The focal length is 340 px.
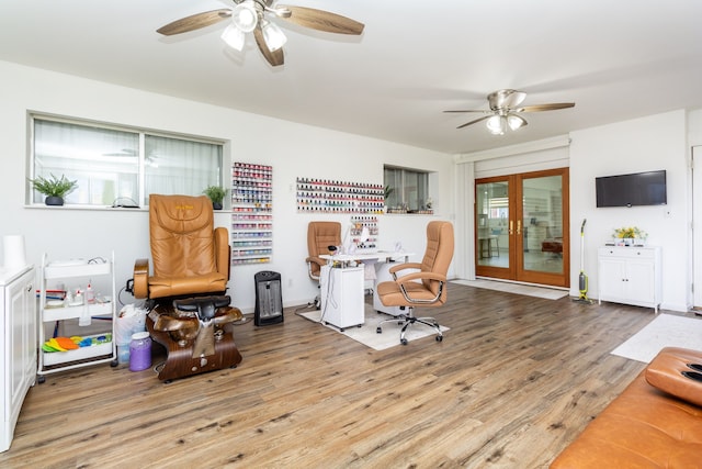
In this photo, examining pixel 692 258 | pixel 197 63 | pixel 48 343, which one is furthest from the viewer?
pixel 692 258

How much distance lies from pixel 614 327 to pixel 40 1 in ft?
18.5

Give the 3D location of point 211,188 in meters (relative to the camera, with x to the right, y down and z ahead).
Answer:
(-1.64, -0.54, 3.97)

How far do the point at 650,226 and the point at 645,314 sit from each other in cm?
122

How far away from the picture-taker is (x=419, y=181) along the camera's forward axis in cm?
672

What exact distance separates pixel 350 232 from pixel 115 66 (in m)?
3.40

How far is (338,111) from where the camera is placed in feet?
13.9

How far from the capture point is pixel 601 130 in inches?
192

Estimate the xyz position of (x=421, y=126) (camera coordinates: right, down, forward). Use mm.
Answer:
(1029, -1563, 4906)

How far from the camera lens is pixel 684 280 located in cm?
425

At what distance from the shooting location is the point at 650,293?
4.26 m

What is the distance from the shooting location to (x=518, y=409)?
2.04 meters

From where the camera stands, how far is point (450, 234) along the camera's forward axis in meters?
3.25

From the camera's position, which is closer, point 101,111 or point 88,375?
point 88,375

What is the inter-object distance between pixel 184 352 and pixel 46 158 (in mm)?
2558

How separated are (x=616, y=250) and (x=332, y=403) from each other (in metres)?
4.48

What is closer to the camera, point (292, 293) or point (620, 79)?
point (620, 79)

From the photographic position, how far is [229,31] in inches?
80.7

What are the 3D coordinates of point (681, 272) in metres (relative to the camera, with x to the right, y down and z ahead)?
(4.19, 0.49, 4.27)

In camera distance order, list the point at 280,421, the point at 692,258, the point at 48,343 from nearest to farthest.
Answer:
the point at 280,421, the point at 48,343, the point at 692,258

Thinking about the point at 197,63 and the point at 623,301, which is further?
the point at 623,301

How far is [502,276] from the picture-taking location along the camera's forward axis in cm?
653

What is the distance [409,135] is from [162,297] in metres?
4.15
